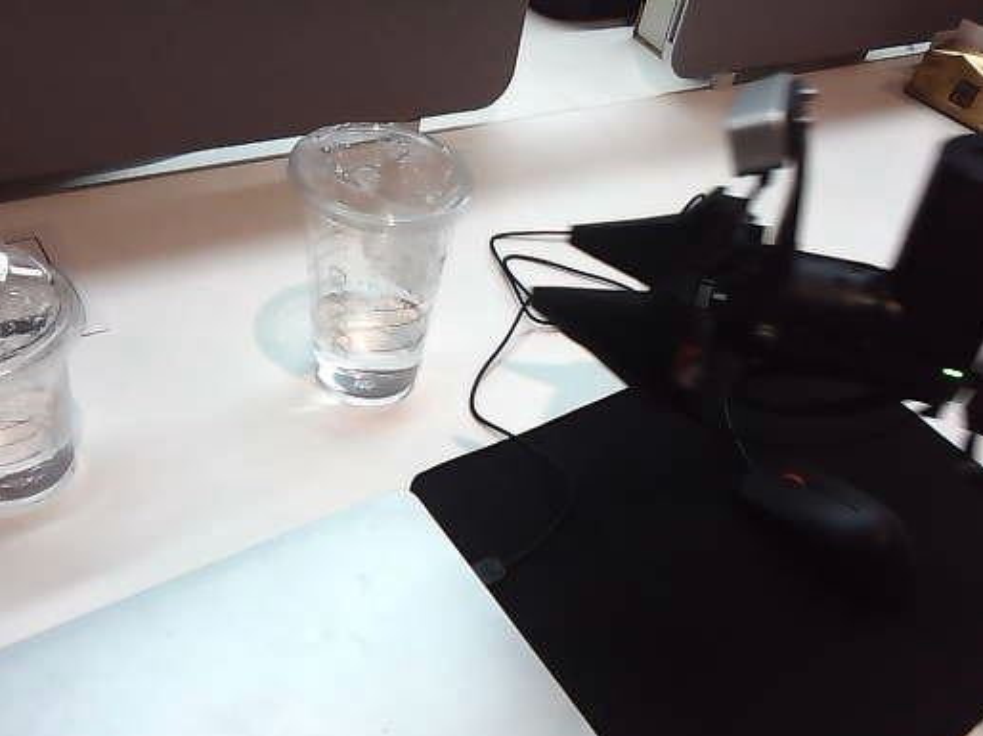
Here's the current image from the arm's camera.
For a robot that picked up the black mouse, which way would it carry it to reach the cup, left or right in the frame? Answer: left
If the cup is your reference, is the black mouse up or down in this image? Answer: down
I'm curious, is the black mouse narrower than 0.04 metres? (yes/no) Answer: no
